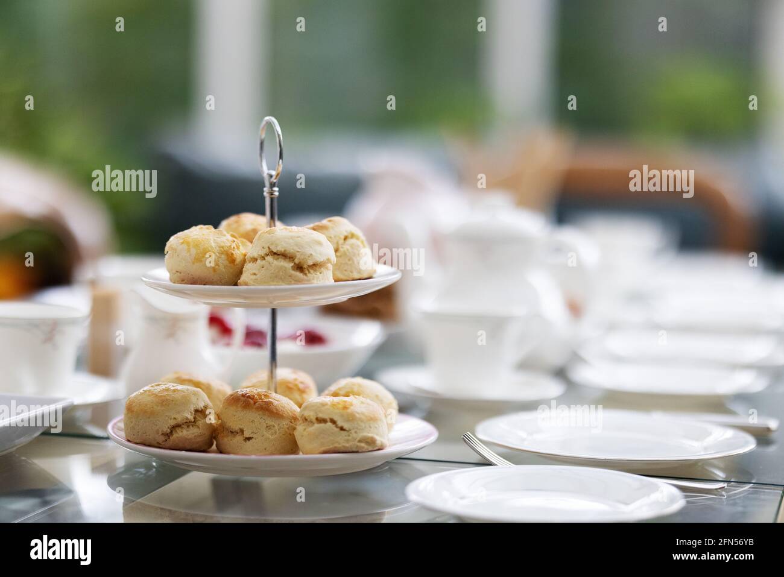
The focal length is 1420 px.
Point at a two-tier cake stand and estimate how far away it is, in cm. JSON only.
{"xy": [275, 301], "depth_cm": 90.4}
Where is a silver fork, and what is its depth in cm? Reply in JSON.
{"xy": [505, 462], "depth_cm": 95.0}
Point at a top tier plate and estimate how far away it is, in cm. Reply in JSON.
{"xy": [274, 292], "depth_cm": 87.8}
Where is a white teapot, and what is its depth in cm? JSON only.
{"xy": [519, 273], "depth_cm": 126.0}
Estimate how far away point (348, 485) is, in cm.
92.5
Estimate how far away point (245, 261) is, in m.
0.917
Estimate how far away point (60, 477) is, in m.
0.935
